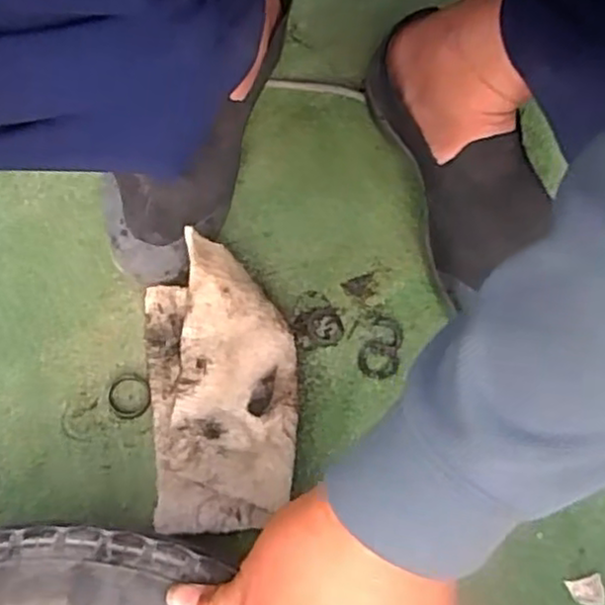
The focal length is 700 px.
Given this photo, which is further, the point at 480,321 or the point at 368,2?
the point at 368,2

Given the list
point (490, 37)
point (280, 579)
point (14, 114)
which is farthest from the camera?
point (490, 37)

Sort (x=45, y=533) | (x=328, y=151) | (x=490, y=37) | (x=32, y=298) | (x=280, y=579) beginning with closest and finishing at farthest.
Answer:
(x=280, y=579), (x=45, y=533), (x=490, y=37), (x=32, y=298), (x=328, y=151)

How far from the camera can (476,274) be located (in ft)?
1.674

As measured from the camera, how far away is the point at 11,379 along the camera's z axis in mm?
507

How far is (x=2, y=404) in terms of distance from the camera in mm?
499

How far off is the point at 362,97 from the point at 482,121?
14.7 centimetres

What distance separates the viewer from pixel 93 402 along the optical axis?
508mm

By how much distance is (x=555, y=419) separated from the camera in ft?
0.796

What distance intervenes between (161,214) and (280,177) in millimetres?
109

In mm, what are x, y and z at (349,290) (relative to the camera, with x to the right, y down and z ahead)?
(34, -10, 556)

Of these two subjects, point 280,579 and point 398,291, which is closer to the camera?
point 280,579

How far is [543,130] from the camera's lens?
24.11 inches

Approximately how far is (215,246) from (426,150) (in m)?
0.169

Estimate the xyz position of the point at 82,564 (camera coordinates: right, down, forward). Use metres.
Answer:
(-0.119, 0.142, 0.373)

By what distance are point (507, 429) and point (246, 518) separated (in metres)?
0.265

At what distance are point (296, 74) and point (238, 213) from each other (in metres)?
0.154

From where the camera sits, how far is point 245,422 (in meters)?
0.497

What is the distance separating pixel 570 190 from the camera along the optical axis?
245mm

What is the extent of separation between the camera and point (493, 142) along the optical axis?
19.88 inches

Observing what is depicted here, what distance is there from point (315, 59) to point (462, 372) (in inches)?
18.12

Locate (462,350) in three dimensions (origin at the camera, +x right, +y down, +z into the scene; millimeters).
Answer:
(55, 17, 260)

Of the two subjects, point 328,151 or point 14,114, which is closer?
point 14,114
